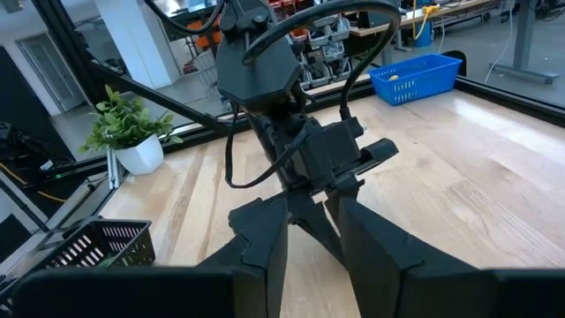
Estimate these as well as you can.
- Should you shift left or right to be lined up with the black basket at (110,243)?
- Easy: left.
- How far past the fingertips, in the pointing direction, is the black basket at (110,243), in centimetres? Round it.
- That'd be 22cm.
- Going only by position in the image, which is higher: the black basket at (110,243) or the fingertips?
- The fingertips are higher in the image.
